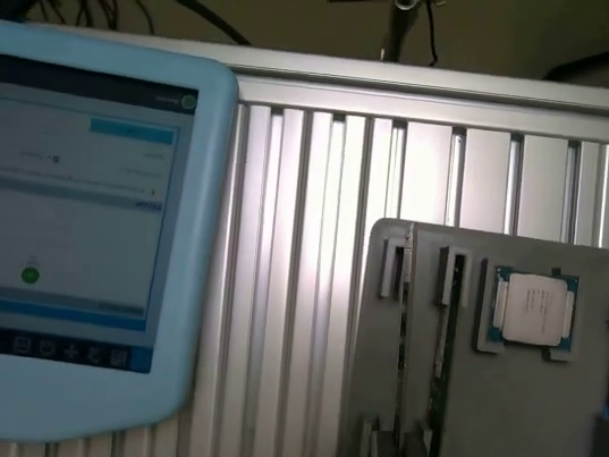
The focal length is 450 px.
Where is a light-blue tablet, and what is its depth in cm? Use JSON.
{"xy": [92, 204], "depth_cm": 25.3}
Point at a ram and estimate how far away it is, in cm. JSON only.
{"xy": [439, 386], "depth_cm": 26.9}
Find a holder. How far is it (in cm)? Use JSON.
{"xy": [510, 397], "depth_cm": 28.4}
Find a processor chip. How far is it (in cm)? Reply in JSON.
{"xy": [535, 309], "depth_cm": 27.2}
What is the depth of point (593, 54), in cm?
124.1
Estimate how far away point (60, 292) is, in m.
0.248
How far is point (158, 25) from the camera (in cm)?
127.2
